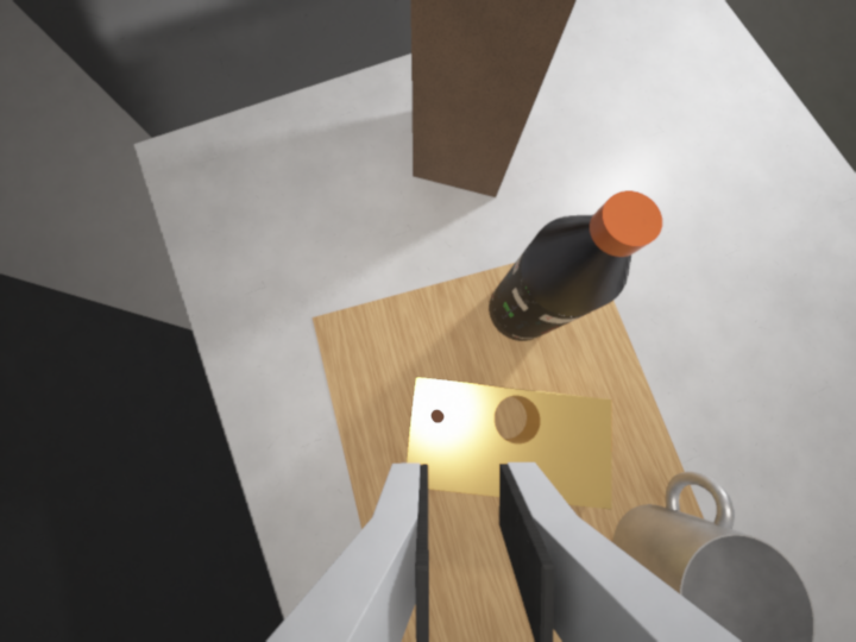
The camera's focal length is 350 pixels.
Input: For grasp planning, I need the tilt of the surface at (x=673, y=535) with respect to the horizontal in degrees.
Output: 86°
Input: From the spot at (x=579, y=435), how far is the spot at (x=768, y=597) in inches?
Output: 6.3 inches
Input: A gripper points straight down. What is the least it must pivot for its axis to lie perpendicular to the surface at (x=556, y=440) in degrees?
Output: 0°
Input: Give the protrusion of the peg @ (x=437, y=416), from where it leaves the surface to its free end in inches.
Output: 0.5 inches
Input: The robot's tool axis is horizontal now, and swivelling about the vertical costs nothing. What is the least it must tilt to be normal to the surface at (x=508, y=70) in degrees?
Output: 0°
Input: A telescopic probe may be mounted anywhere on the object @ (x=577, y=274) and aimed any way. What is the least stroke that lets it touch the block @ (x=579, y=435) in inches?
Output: 1.9 inches
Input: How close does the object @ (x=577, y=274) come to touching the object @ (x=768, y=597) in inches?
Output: 6.1 inches
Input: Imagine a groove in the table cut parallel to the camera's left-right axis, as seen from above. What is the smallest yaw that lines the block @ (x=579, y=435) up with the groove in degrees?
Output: 6°
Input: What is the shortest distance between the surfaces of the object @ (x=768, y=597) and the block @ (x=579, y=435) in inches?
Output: 1.1 inches
